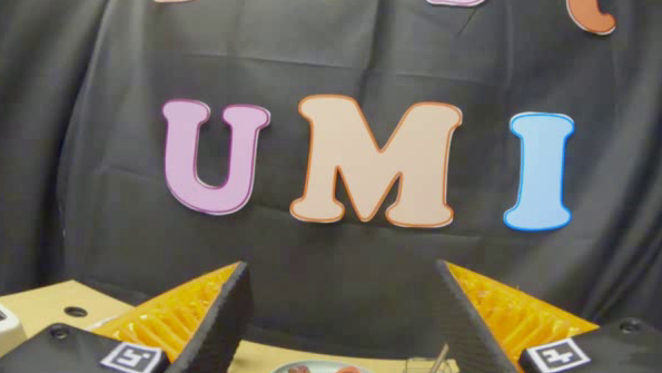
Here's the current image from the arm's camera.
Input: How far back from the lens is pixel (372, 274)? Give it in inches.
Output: Its depth is about 29.2 in.
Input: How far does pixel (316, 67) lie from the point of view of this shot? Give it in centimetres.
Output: Somewhere near 73.2 cm.
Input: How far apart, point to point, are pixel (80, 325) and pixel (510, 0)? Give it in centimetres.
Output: Around 123.9 cm.
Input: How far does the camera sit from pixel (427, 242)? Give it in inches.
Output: Close to 28.3 in.
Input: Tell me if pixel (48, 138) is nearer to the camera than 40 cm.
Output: no
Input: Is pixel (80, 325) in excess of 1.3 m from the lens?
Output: no
